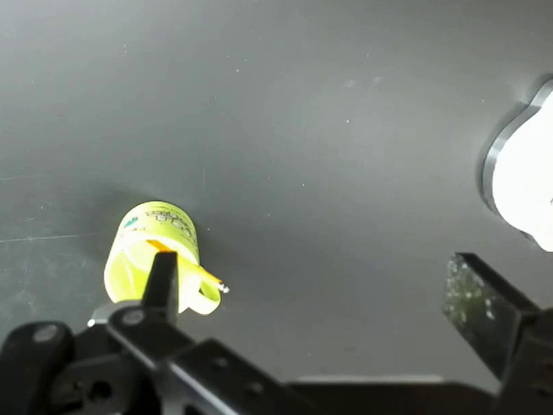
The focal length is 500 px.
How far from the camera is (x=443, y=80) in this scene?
0.530m

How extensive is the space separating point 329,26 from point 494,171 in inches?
9.32

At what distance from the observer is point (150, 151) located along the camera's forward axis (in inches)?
19.55

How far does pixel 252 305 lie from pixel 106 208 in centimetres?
20.3

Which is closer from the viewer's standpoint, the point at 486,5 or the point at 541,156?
the point at 486,5

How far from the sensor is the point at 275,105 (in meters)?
0.505

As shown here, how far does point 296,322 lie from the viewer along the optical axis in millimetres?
599

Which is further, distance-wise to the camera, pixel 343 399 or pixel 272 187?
pixel 272 187

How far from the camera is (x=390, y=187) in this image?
560 mm

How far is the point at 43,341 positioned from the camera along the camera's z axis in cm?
9.9

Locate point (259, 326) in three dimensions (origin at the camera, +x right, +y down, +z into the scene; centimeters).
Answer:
(-2.1, 14.1, 59.2)

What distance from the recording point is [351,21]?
1.613 ft

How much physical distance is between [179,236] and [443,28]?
328 millimetres

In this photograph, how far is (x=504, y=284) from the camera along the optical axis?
141 millimetres

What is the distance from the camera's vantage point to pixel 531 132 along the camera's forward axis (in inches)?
21.53

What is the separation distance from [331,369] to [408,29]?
1.321 ft

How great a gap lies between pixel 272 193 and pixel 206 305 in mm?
139

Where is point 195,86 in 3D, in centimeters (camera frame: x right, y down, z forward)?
(-8.0, -11.9, 48.4)

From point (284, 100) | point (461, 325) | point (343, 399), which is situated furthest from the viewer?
point (284, 100)

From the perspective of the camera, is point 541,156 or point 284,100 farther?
point 541,156

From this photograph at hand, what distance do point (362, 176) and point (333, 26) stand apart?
6.19 inches

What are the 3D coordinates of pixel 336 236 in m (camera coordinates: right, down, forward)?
(0.066, 0.032, 0.569)

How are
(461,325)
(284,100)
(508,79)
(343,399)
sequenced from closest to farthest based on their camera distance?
1. (343,399)
2. (461,325)
3. (284,100)
4. (508,79)
